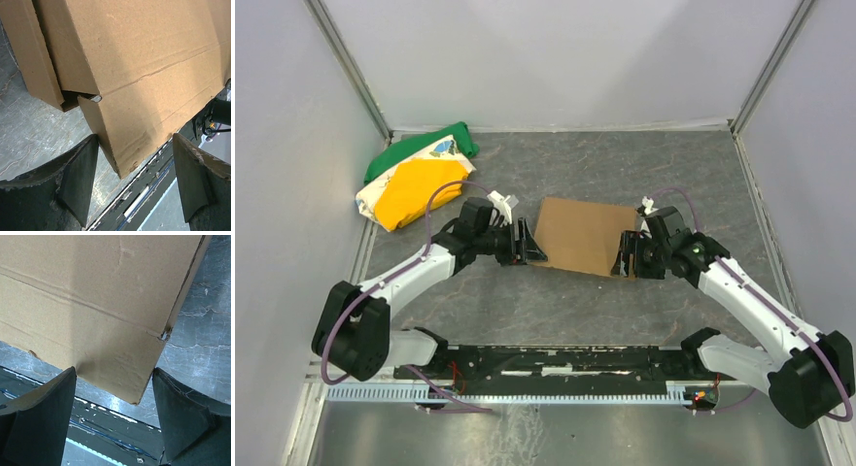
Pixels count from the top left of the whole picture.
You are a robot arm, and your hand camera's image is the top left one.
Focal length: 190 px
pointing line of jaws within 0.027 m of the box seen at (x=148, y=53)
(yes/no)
No.
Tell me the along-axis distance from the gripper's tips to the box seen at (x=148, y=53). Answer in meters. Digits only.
0.038
